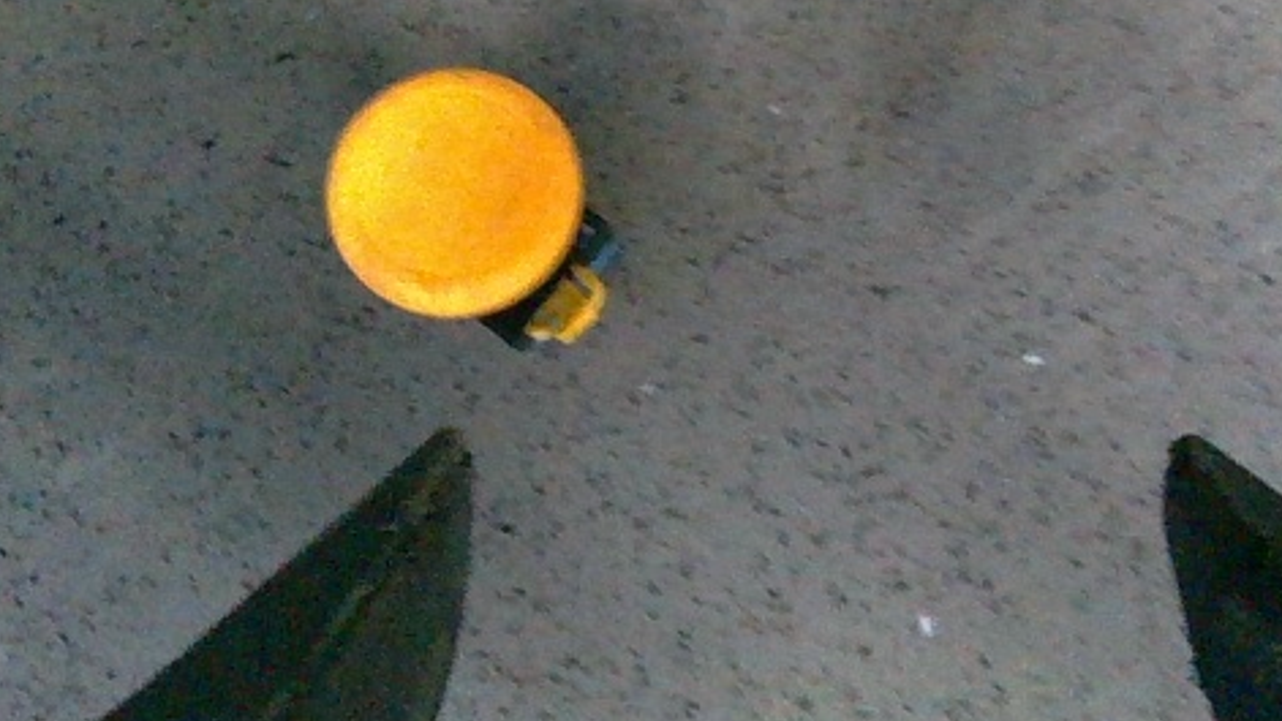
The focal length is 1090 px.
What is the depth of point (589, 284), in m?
0.19
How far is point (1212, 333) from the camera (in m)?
0.23
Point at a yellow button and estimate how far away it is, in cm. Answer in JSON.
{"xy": [455, 183], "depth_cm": 16.1}
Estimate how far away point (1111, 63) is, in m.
0.24
